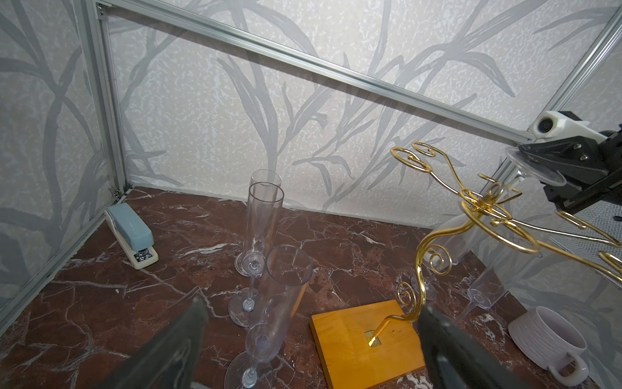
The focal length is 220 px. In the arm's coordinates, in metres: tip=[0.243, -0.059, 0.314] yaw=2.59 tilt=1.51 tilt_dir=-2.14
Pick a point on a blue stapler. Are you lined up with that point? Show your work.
Blue stapler: pixel (130, 230)
Where the gripper would land if lowered straight down: below the picture
Offset right in the picture ≈ -0.261 m
Offset up in the picture ≈ 0.260 m
Picture right, in the arm's axes = (cos(yaw), sin(yaw)) = (cos(2.59), sin(2.59)) = (-0.852, 0.524)
Picture up, in the arm's axes = (-sin(yaw), cos(yaw)) = (-0.524, -0.852)
Move = offset right × picture right + offset up × picture up = -0.261 × (-0.852, 0.524) + 0.260 × (-0.524, -0.852) = (0.086, -0.358) m
Target = tip + move = (0.243, -0.059) + (0.086, -0.358) = (0.329, -0.417) m
Distance to move = √(0.086² + (-0.358)²) = 0.368 m
Lined up (within 0.02 m)? 0.368 ≥ 0.02, so no
